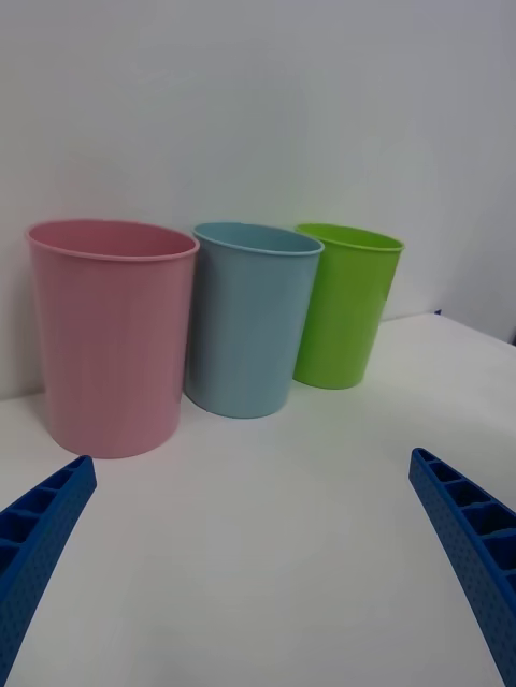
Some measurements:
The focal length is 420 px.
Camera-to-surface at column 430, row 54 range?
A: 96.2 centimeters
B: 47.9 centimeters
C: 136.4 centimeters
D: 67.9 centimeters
D
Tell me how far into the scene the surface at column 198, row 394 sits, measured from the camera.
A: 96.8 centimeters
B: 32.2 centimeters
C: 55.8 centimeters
C
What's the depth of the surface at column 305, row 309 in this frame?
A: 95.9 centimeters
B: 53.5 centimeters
B
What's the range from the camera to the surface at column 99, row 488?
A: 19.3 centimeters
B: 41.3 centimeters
B
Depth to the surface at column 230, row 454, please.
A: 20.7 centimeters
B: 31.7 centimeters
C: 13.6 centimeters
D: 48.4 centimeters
D
